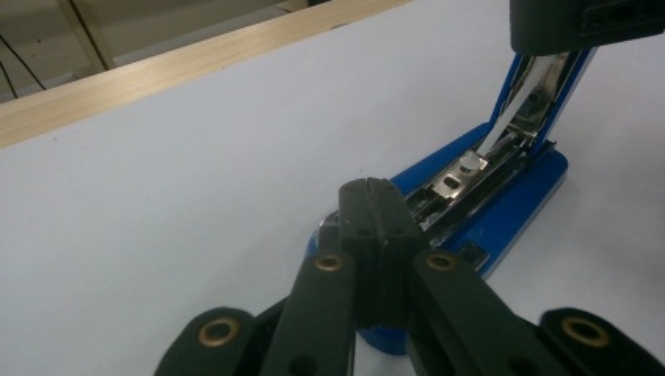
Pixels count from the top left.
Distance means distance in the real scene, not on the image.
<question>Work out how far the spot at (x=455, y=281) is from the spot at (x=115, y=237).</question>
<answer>143 mm</answer>
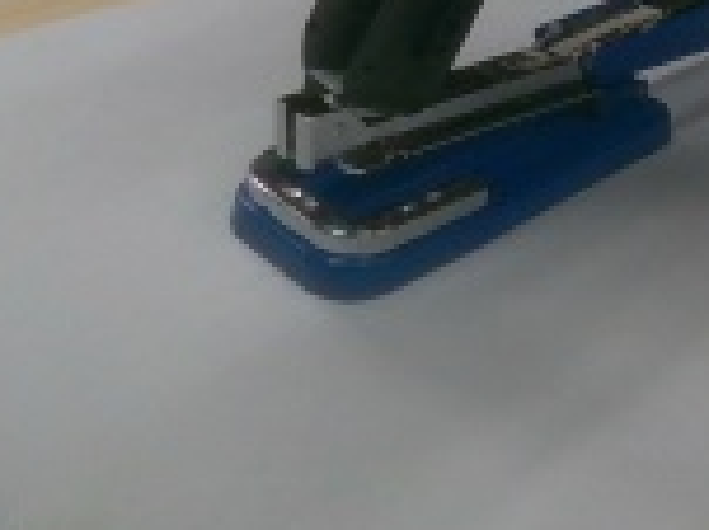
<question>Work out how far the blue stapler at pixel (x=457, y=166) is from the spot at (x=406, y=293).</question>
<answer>40 mm</answer>
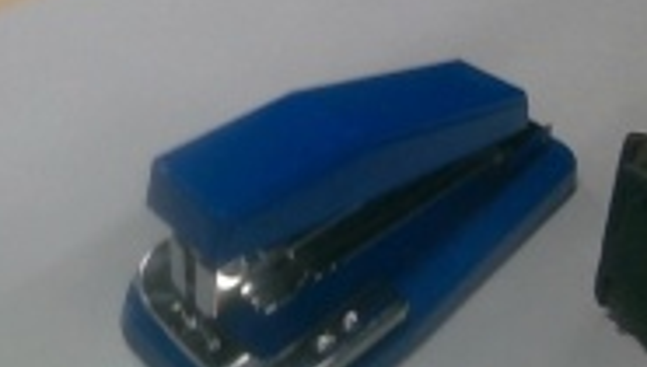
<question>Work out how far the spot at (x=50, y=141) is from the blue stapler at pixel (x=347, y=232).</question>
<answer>111 mm</answer>
